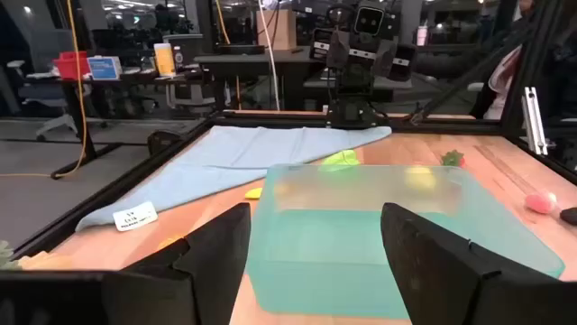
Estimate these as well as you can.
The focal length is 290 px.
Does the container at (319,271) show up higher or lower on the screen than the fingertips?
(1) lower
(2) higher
1
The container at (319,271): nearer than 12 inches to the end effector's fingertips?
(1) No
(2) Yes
2
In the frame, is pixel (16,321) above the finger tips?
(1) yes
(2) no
2
